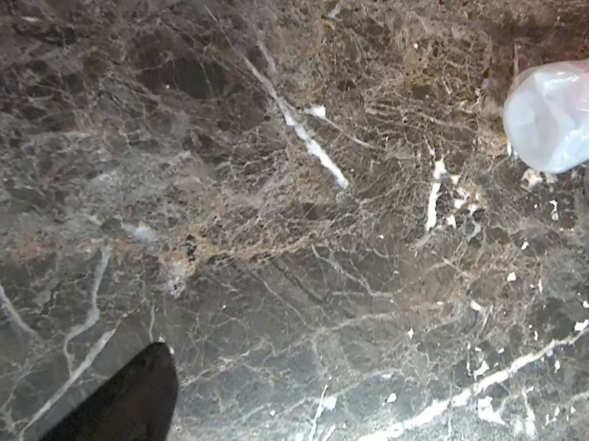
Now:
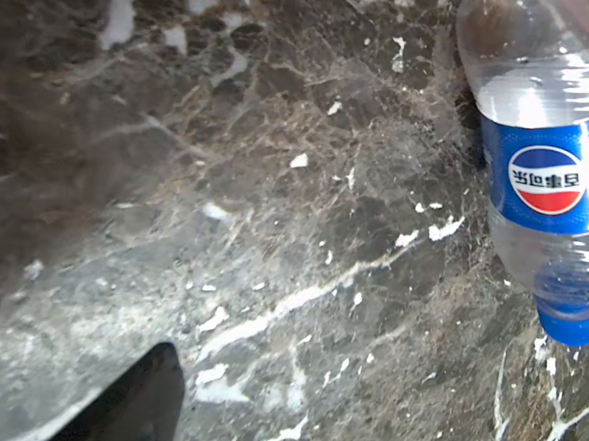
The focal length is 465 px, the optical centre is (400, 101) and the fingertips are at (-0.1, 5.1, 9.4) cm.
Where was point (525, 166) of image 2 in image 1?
out of view
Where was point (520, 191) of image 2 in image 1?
out of view
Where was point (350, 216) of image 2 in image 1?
[543, 309]
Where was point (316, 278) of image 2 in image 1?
[530, 348]
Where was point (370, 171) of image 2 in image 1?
[550, 281]
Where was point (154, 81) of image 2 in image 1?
[445, 242]
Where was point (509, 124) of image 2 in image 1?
out of view
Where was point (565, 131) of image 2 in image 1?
out of view
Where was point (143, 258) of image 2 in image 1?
[449, 330]
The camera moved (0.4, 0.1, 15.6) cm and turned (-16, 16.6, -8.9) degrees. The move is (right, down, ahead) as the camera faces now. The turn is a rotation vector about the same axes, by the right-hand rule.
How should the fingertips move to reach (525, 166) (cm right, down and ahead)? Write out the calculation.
Match in image 1: out of view, so can't triangulate
Estimated depth ≈ 16.9 cm
Right of the camera ≈ 4.5 cm
Down from the camera ≈ 2.2 cm
Offset = (right, down, depth) - fingertips = (4.5, 2.2, 16.9) - (-0.1, 5.1, 9.4) = (4.6, -2.9, 7.5) cm
Is that point where the fingertips would close? no
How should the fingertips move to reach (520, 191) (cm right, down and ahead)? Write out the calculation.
Match in image 1: out of view, so can't triangulate
Estimated depth ≈ 17.4 cm
Right of the camera ≈ 4.5 cm
Down from the camera ≈ 3.2 cm
Offset = (right, down, depth) - fingertips = (4.5, 3.2, 17.4) - (-0.1, 5.1, 9.4) = (4.6, -1.9, 8.0) cm
Is that point where the fingertips would close? no
